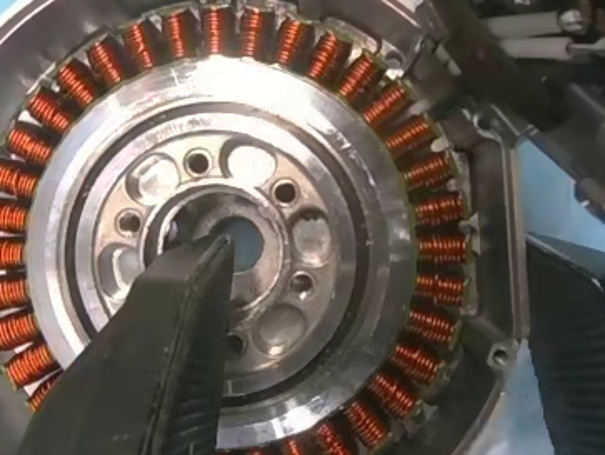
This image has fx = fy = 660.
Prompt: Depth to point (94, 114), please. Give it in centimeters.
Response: 11.1 cm

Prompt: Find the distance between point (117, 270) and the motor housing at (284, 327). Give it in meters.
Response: 0.030 m

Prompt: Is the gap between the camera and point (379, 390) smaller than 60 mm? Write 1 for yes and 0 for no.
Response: 0

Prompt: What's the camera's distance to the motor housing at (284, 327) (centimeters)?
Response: 11.1 cm

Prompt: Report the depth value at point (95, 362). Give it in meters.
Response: 0.069 m

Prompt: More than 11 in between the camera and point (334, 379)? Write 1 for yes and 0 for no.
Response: 0

